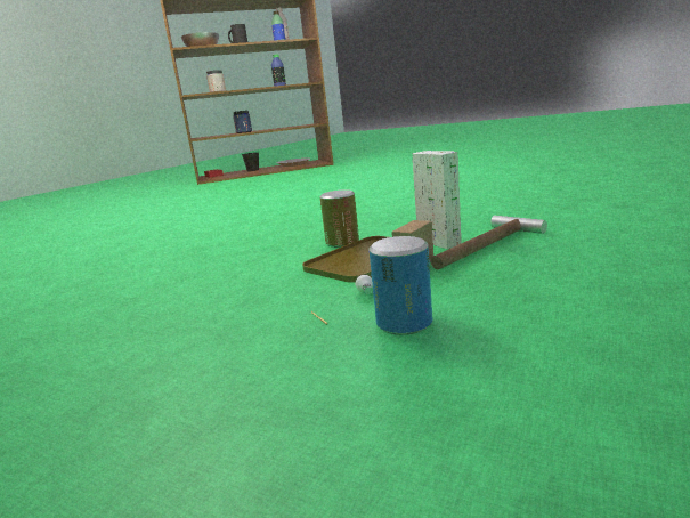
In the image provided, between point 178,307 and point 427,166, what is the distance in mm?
512

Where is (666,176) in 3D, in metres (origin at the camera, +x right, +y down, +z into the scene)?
(0.905, -0.232, 1.318)

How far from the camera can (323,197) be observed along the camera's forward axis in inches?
38.41

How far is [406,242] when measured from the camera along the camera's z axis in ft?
1.938

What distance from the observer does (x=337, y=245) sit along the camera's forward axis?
0.994m

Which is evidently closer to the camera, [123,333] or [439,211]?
[123,333]

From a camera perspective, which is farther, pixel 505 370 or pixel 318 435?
pixel 505 370

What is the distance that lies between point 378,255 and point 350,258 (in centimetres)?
33.9

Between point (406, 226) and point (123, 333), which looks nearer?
point (123, 333)

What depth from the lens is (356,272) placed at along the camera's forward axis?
2.716 ft

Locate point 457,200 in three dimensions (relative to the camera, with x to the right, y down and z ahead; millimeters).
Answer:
(214, -111, 891)

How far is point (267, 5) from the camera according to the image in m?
2.377

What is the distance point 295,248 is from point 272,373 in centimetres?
51.4

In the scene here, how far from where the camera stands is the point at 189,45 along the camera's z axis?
2.263 metres

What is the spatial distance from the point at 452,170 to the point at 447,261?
18.4 centimetres

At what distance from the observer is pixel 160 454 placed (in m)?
0.427

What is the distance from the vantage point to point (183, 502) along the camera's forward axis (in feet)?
1.214
